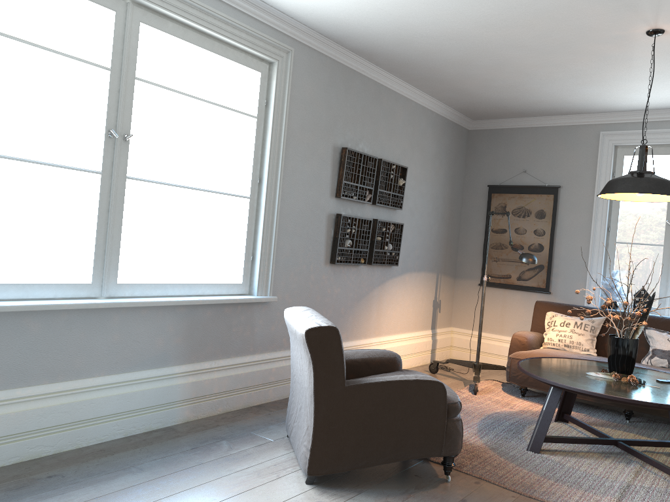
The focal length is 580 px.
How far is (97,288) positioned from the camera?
315 cm

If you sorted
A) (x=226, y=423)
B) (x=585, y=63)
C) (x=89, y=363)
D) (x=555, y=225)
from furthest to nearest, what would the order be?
(x=555, y=225) > (x=585, y=63) > (x=226, y=423) > (x=89, y=363)

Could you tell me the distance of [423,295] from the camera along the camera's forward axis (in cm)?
612

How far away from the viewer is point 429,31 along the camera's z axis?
4079 mm

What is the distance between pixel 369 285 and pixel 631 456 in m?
2.43

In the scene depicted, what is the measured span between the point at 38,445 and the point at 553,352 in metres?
3.90

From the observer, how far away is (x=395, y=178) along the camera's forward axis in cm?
537

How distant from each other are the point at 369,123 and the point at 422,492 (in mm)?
3178

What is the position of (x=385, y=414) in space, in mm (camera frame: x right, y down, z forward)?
(248, 832, 2880)

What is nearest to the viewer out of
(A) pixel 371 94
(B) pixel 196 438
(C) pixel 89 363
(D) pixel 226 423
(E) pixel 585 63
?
(C) pixel 89 363

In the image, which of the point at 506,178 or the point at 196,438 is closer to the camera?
the point at 196,438

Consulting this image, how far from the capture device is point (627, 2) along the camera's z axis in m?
3.37

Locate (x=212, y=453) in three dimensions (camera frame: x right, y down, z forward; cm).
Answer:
(-66, 112, 314)

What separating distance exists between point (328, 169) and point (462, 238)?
2609 mm

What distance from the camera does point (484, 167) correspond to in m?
6.59

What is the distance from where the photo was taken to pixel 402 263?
5.72 m

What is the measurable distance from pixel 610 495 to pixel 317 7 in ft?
11.0

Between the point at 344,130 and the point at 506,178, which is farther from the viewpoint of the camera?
the point at 506,178

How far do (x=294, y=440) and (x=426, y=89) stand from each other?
12.0 ft

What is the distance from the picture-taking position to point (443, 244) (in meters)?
6.42

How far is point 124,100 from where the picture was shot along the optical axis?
3.20m

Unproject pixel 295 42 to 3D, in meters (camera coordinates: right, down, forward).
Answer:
(-0.29, -1.49, 4.22)

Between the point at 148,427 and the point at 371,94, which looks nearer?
the point at 148,427
